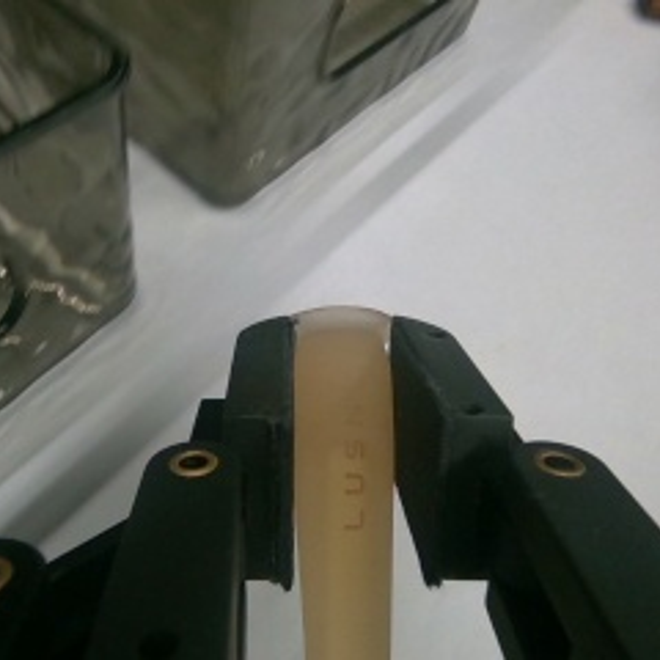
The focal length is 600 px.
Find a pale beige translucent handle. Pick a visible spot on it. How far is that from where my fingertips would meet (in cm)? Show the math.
Where the fingertips would meet: pixel (337, 370), depth ≈ 11.4 cm
Pale beige translucent handle: pixel (345, 455), depth ≈ 7.8 cm
Forward = object depth − fingertip depth = 7.8 − 11.4 = -3.6 cm
Right of the fingertips ≈ -0.2 cm
Down from the fingertips ≈ 0.9 cm
Distance = √(forward² + right² + down²) = √((-3.6)² + (-0.2)² + 0.9²) = 3.7 cm
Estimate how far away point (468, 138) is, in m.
0.223
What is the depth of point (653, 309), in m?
0.198
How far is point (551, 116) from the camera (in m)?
0.237
